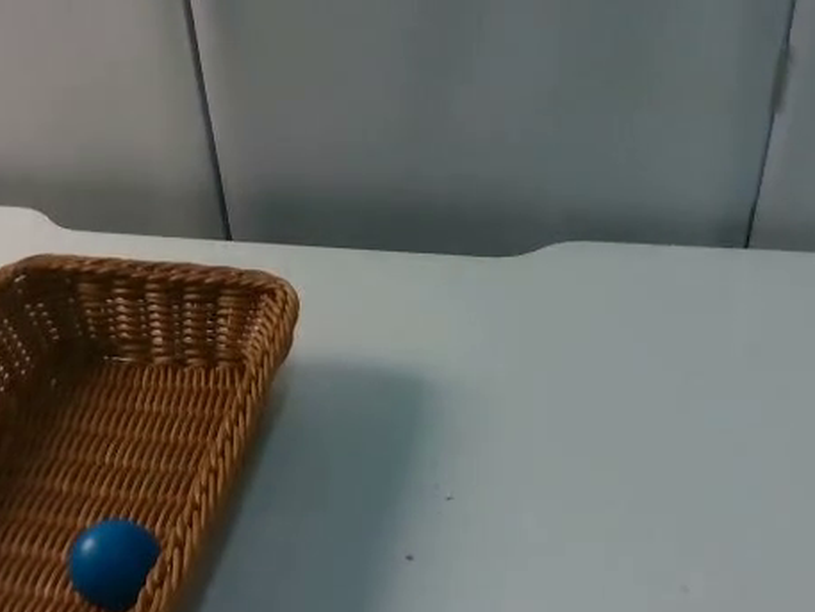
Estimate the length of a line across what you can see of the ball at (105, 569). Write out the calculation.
True size ≈ 4.3 cm
Edges: (88, 604), (131, 519)
Size in pixels = √((131 − 88)² + (604 − 519)²) = 95 px
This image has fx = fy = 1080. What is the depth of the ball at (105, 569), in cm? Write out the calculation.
Depth = focal length × true size ÷ size in pixels = 1080 × 4.3 ÷ 95 = 48.9 cm
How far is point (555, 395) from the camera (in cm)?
63.6
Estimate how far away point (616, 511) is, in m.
0.557
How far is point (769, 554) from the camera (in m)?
0.529
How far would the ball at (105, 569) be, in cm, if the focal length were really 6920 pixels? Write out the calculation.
Depth = focal length × true size ÷ size in pixels = 6920 × 4.3 ÷ 95 = 313.2 cm
